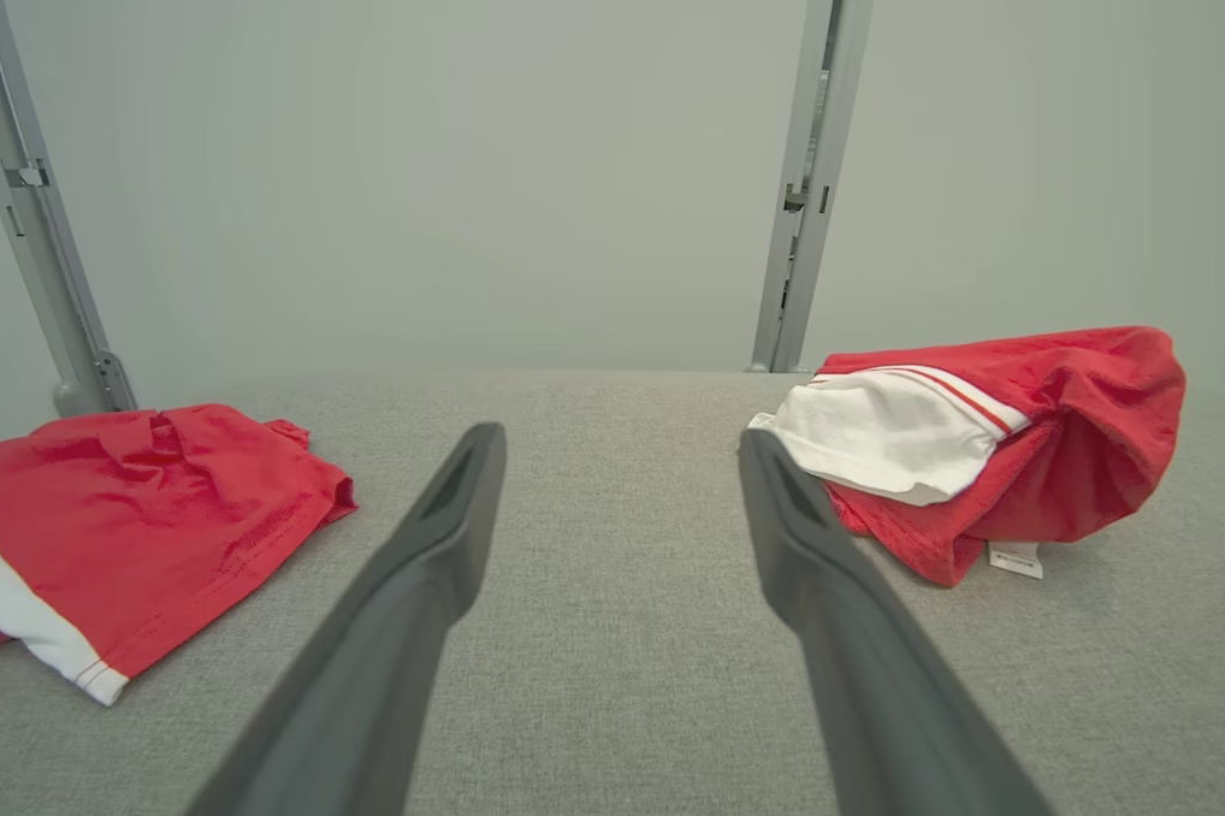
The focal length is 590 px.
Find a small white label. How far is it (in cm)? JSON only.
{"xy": [1013, 555], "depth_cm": 30.9}
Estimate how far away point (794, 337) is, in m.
0.877
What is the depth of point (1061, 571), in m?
0.303
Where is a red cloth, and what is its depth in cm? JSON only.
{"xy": [1093, 383], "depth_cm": 26.2}
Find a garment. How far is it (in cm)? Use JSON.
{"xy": [996, 441], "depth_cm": 28.8}
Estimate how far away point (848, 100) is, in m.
0.735
